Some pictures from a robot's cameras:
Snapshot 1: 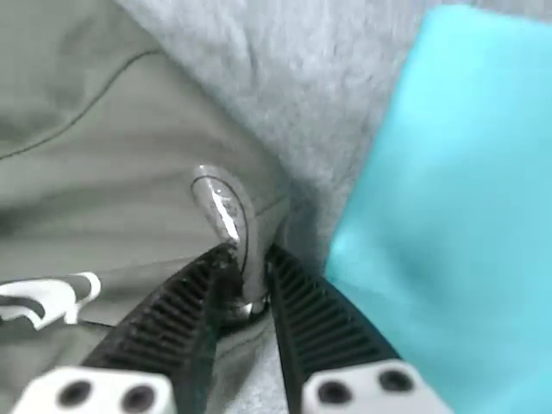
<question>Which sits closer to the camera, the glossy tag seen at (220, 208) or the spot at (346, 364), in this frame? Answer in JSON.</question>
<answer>{"result": "spot at (346, 364)"}</answer>
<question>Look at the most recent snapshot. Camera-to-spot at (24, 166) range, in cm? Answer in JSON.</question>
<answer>{"result_cm": 14.5}</answer>
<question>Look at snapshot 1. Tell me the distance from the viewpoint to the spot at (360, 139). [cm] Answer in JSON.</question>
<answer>{"result_cm": 15.1}</answer>
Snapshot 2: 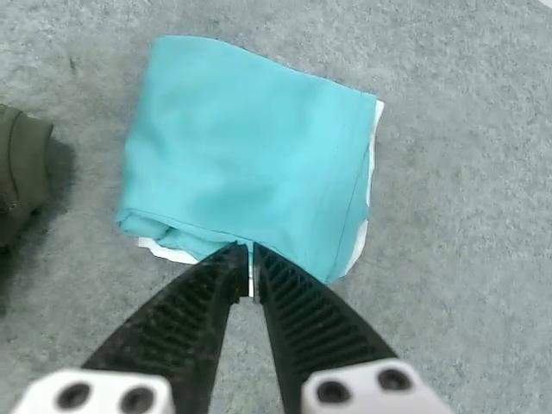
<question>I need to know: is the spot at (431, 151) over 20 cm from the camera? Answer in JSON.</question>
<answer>{"result": true}</answer>
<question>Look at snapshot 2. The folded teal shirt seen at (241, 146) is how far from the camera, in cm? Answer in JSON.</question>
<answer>{"result_cm": 25.7}</answer>
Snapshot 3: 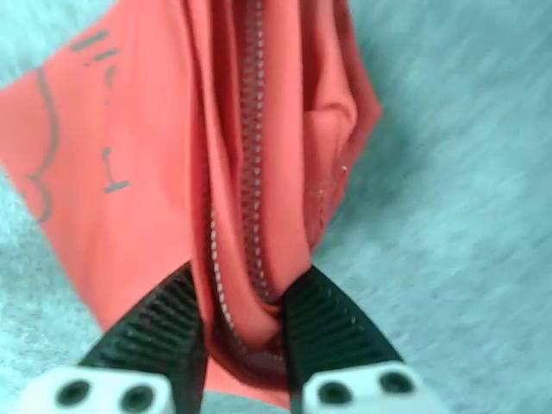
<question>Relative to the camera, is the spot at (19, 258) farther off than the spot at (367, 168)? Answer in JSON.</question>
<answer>{"result": true}</answer>
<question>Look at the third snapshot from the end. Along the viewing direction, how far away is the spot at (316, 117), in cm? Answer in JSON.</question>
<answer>{"result_cm": 14.8}</answer>
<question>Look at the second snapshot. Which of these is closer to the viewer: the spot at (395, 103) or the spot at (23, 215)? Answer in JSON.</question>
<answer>{"result": "spot at (23, 215)"}</answer>
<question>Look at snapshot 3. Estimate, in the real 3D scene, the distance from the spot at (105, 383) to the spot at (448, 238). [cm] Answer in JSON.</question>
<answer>{"result_cm": 16.3}</answer>
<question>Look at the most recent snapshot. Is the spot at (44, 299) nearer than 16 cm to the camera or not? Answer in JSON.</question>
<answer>{"result": false}</answer>
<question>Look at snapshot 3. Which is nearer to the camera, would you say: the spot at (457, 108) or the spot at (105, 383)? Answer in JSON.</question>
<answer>{"result": "spot at (105, 383)"}</answer>
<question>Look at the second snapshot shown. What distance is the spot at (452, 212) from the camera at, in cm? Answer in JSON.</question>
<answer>{"result_cm": 35.4}</answer>
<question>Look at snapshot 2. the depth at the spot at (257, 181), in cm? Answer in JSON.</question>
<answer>{"result_cm": 25.8}</answer>
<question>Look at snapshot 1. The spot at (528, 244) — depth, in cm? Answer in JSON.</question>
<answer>{"result_cm": 12.4}</answer>
